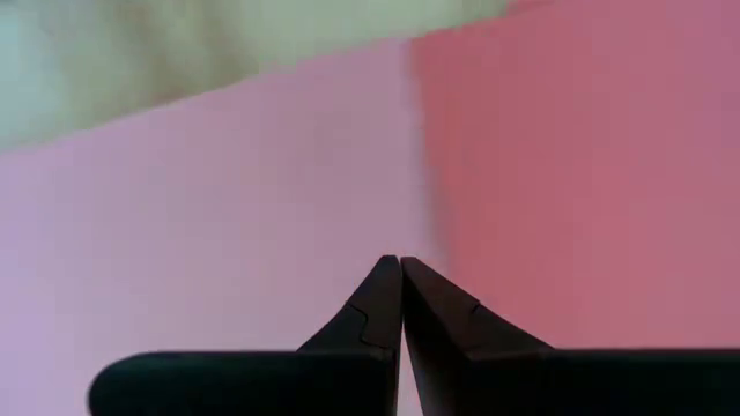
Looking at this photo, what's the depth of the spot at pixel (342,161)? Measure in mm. Around 132 millimeters
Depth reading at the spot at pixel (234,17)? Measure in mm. Around 120 millimeters
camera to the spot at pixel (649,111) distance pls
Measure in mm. Around 144 millimeters
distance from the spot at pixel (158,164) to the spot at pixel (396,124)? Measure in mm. Around 82 millimeters
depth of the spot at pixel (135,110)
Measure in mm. Around 122 millimeters
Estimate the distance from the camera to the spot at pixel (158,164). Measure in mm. Around 125 millimeters
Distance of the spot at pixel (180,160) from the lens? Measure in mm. Around 125 millimeters
